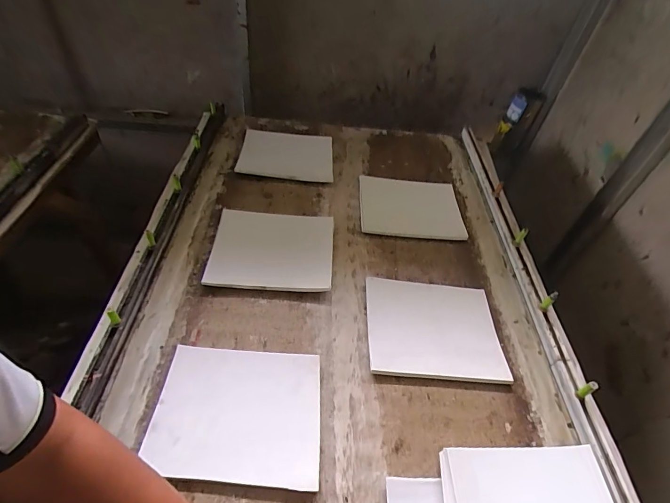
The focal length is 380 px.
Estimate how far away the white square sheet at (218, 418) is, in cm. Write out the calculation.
Opposite edges: (138, 452), (320, 452)
Actual span ≈ 30.2 cm
Apparent span = 320 − 138 = 182 px
Distance = focal length × actual span / apparent span = 380 × 30.2 / 182 = 63.1 cm
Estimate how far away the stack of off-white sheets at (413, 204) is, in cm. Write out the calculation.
Opposite edges: (359, 204), (461, 213)
Actual span ≈ 27.3 cm
Apparent span = √((461 − 359)² + (213 − 204)²) = 102 px
Distance = focal length × actual span / apparent span = 380 × 27.3 / 102 = 101.7 cm
